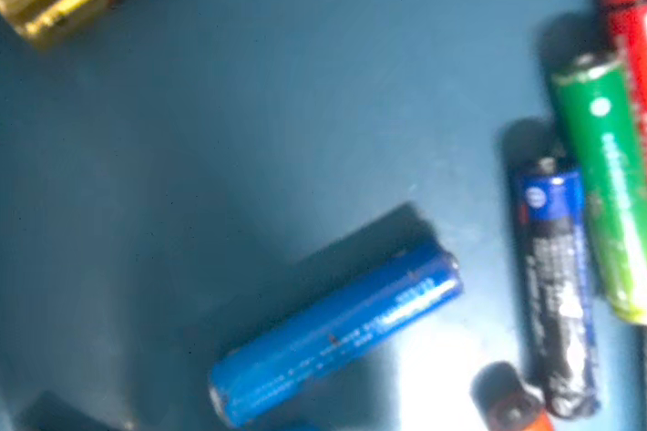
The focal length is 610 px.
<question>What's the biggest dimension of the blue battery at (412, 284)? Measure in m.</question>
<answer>About 0.044 meters.</answer>
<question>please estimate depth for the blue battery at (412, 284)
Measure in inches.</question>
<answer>Around 3.8 inches.</answer>
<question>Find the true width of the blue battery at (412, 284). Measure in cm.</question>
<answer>Roughly 1.0 centimeters.</answer>
